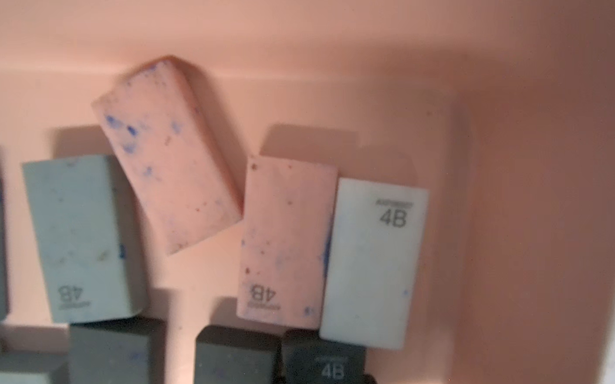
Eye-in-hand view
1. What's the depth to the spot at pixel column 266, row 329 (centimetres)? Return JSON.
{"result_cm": 9.0}
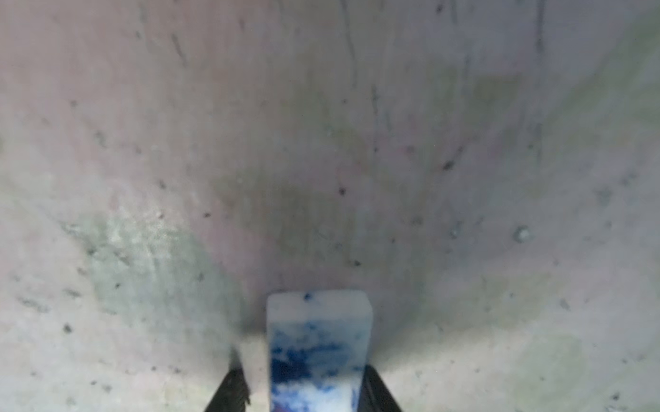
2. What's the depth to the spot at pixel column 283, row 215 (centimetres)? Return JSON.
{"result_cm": 7.1}
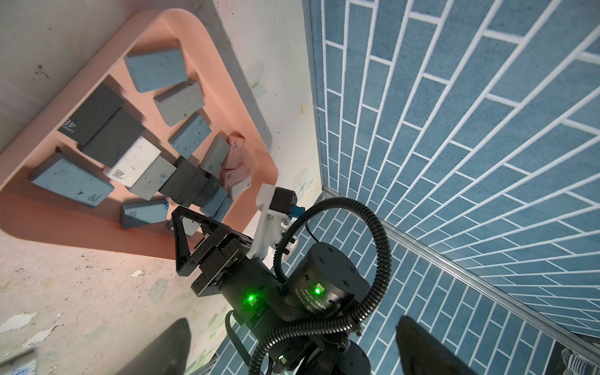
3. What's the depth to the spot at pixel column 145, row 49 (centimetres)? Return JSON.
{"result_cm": 17.3}
